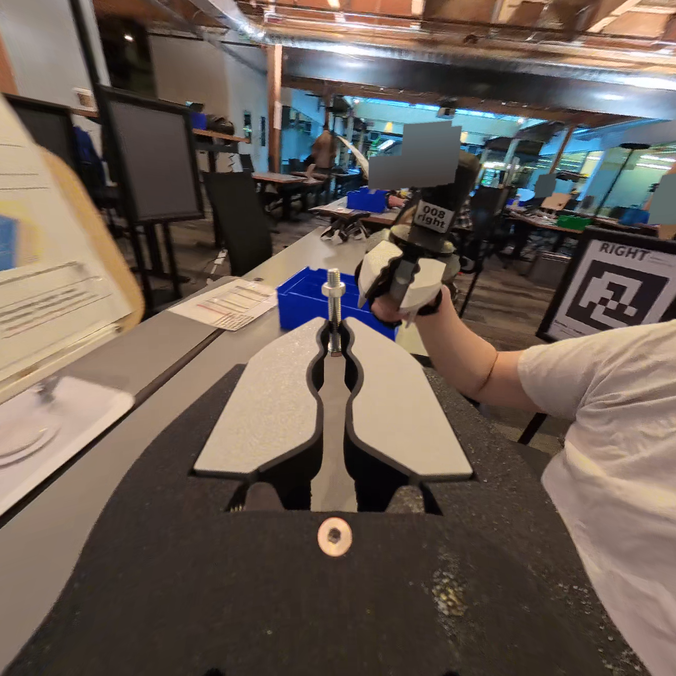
### Tell me how far into the scene the white short-sleeved shirt located at column 600, row 420 sits, measured from the camera. Use meters. Roughly is fine.
Around 0.4 meters

### How far back from the lens is the white label located at column 433, row 218? Use meters. Roughly is fine.
Around 0.3 meters

### depth of the spot at column 567, row 225
Use meters. Roughly is fine.
Around 3.7 meters

### how far away is the spot at column 509, row 220 from the camera in this shot
Use meters. Roughly is fine.
Around 4.6 meters

